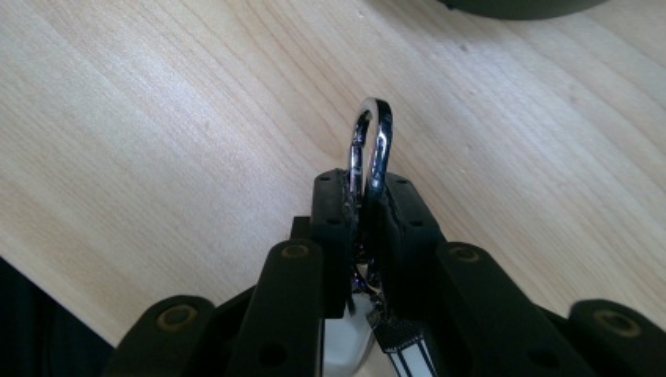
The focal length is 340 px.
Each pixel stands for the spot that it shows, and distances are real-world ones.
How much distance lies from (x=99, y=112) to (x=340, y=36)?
99 millimetres

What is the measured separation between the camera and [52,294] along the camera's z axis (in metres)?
0.150

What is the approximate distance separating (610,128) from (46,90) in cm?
22.3

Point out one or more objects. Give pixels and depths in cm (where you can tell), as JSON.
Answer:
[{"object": "white tag", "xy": [346, 349], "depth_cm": 9.8}, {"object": "shiny metal key ring", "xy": [371, 145]}]

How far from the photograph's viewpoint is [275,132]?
135 mm

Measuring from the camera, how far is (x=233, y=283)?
14.8 cm

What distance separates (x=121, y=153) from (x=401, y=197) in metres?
0.116

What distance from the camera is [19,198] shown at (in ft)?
0.465

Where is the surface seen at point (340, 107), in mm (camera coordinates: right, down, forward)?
(3, -31, 133)

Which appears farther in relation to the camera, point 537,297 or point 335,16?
point 537,297

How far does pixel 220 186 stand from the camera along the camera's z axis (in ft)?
0.459

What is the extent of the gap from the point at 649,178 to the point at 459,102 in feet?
0.275

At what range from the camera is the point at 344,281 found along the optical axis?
0.079 meters

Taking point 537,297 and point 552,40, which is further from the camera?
point 537,297

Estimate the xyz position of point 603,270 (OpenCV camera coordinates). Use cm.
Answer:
(11.6, 3.5, 14.5)

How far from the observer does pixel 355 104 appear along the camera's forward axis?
0.133 m

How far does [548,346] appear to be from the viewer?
4.9cm
